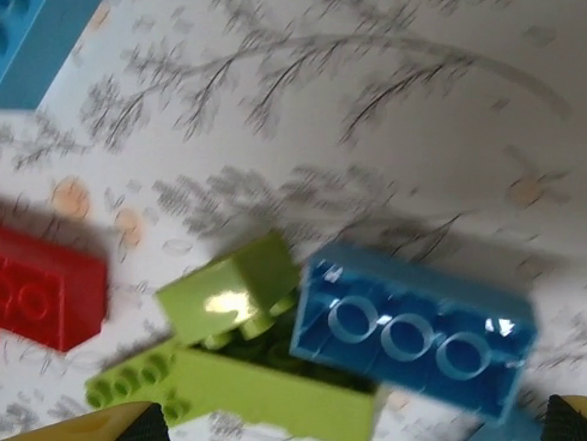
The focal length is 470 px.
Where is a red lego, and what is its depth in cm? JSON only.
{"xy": [36, 289], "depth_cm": 16.6}
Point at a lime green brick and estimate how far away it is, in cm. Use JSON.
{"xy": [243, 289], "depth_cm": 13.3}
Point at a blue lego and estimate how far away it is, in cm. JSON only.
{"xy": [387, 319], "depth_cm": 13.3}
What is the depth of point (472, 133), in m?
0.133
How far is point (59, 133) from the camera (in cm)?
17.3
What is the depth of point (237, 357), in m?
0.145
